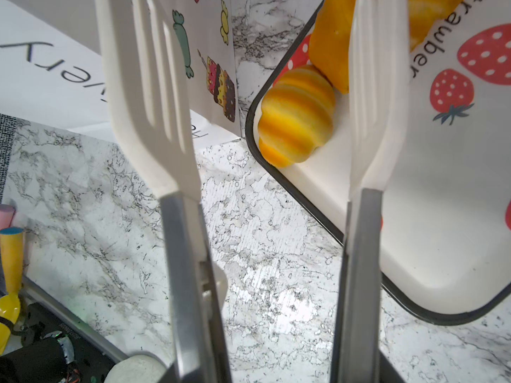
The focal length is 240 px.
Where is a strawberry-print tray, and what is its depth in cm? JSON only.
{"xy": [450, 253], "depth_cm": 19.9}
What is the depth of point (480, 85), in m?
0.196
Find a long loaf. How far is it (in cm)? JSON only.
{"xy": [332, 42], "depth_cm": 19.5}
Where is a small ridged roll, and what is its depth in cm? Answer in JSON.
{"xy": [295, 114], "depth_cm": 19.9}
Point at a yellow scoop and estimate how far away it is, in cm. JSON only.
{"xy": [7, 308], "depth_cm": 39.2}
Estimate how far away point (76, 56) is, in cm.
12.3
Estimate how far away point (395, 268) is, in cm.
21.2
